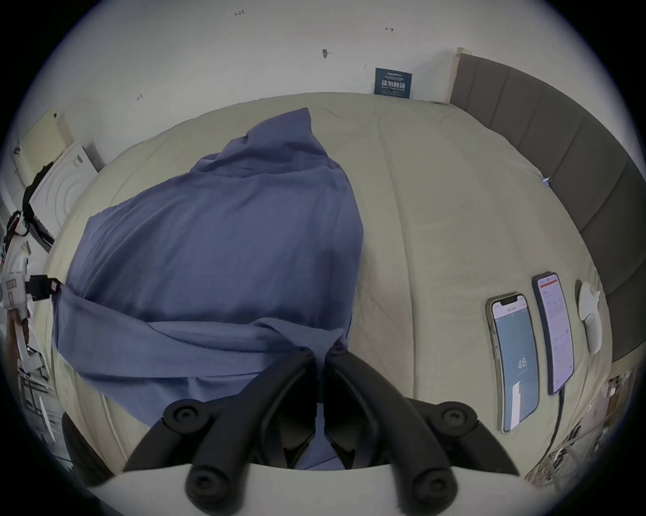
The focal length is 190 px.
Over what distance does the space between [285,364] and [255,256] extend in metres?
0.115

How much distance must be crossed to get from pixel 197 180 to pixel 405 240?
29.0cm

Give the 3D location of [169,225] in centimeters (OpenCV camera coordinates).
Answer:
(-19.7, -4.2, 19.1)

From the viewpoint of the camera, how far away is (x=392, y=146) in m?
0.262

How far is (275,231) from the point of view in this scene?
0.181 meters

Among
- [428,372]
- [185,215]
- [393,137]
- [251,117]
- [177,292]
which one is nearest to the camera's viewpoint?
[428,372]

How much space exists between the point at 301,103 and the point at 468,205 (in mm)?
524

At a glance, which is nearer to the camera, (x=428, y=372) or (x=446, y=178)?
(x=428, y=372)

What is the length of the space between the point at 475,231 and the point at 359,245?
0.472 feet

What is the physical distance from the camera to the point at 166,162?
12.16 inches

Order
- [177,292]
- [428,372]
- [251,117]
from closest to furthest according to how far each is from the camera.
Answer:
[428,372], [177,292], [251,117]

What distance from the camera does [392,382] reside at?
111 millimetres

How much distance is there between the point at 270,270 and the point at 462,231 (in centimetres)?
20.4

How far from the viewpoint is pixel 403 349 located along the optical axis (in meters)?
0.122

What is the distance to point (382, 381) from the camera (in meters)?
0.063

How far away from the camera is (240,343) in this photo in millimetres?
132

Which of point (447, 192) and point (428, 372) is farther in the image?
point (447, 192)

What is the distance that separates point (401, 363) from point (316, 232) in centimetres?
13.3

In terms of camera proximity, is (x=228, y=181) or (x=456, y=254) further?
(x=228, y=181)

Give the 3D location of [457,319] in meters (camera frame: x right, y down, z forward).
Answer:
(0.112, 0.051, 0.129)

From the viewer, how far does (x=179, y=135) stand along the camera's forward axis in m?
0.432

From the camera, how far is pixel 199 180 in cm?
23.0

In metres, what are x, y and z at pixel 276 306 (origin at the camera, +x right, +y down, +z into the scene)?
(-0.038, 0.039, 0.149)
